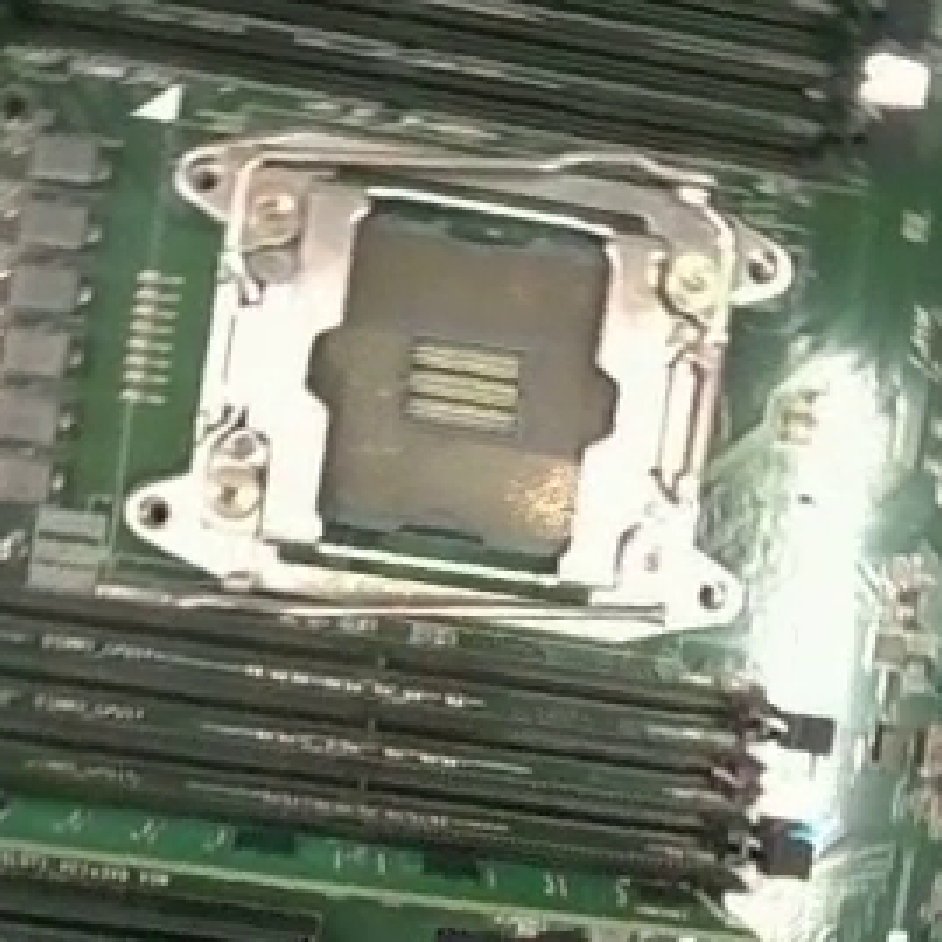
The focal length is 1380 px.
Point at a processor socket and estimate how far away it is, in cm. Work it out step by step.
Position in the image: (467, 351)
Opposite edges: (208, 340), (713, 416)
Apparent span = sqrt((713 - 208)^2 + (416 - 340)^2) = 511 px
True span ≈ 8.5 cm
Depth = focal length * true span / apparent span = 1380 * 8.5 / 511 = 23.0 cm
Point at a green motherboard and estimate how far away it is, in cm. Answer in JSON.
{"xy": [348, 386], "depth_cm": 22.8}
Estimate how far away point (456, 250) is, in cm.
22.9
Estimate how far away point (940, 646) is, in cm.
24.0
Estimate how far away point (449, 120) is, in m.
0.230
